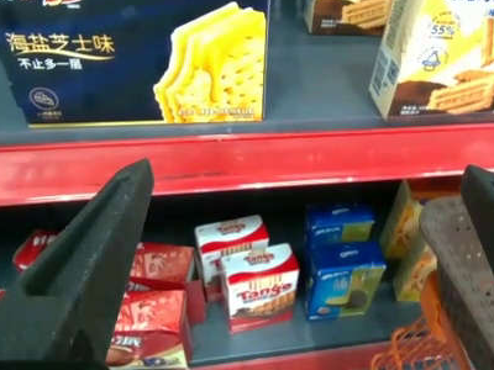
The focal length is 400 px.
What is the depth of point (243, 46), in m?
0.26
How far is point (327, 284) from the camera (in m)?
0.59
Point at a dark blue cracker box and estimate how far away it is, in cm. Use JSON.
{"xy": [130, 41], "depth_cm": 24.5}
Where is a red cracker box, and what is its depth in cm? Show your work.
Position in the image: (262, 269)
Endpoints: (225, 294), (297, 280)
Size in pixels = √((297 - 225)² + (294 - 280)²) = 73 px
Physical size ≈ 10.3 cm
Distance from the camera = focal length · physical size / size in pixels = 400 · 10.3 / 73 = 56.4 cm
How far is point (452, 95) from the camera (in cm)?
29.4
